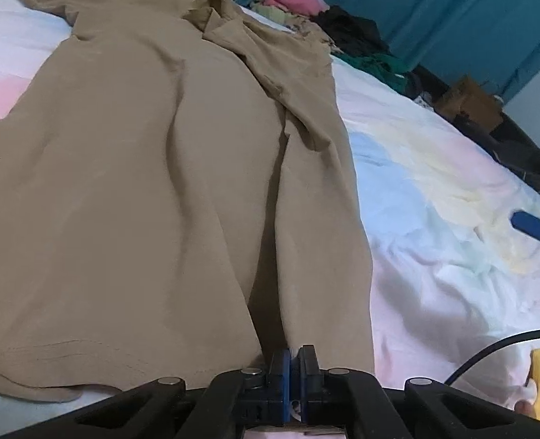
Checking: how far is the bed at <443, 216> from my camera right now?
49.4 centimetres
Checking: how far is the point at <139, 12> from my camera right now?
42.7 centimetres
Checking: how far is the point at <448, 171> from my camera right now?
64.2 centimetres
